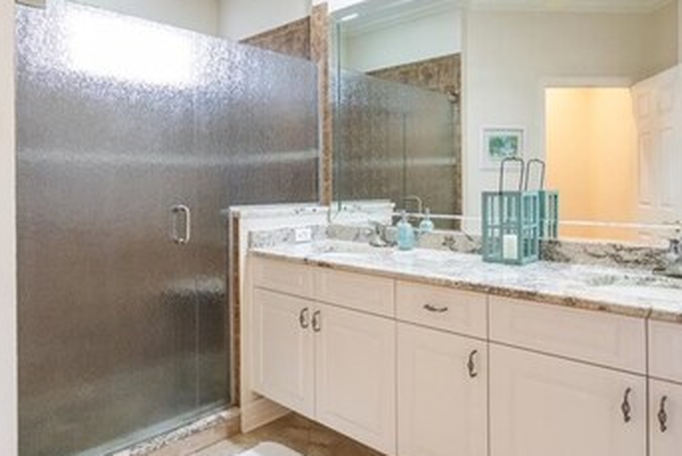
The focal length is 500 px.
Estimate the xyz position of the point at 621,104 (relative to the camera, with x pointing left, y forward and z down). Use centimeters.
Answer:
(-106, 179, -47)

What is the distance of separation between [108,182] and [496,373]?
169 centimetres

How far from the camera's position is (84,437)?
85.8 inches

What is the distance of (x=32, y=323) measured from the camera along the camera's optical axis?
199cm

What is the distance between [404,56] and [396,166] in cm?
56

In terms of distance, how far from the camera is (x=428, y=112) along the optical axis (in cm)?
240

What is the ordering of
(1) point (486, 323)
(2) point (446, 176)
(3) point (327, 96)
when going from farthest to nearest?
1. (3) point (327, 96)
2. (2) point (446, 176)
3. (1) point (486, 323)

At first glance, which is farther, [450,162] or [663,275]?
[450,162]

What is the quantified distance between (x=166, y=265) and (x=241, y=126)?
788 millimetres

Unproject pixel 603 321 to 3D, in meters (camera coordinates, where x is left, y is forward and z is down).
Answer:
(-0.71, 1.34, 0.25)

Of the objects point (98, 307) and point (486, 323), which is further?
point (98, 307)

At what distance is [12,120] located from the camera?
5.82ft

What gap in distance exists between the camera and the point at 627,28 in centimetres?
175

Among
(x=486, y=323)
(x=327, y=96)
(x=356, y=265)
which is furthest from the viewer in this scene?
(x=327, y=96)

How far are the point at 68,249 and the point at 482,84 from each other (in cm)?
185

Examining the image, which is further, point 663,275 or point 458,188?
point 458,188

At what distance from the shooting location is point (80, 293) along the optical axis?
2.12 m

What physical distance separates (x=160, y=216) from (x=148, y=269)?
24 centimetres

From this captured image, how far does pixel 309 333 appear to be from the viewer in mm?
2212

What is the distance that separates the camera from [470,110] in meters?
2.20

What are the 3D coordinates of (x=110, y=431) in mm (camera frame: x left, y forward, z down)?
(964, 2251, 843)

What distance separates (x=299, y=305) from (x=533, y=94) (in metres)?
1.35

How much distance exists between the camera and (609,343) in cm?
133
